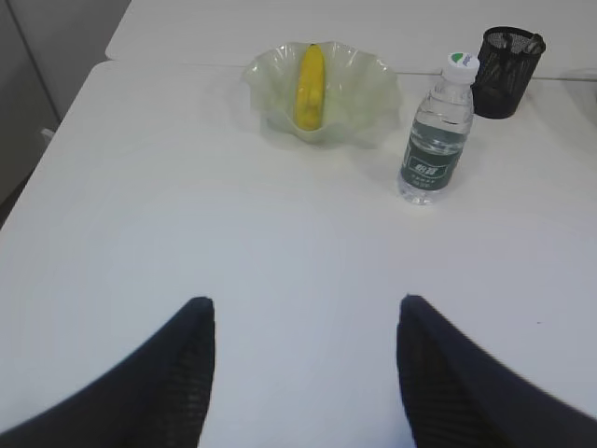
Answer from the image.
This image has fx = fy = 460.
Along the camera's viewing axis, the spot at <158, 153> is 59.7 cm out.
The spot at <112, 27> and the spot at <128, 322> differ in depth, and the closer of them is the spot at <128, 322>.
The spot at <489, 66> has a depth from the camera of 64.0 cm.
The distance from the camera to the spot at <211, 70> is 73.9 cm.
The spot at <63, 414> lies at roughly 7.0 cm from the camera.
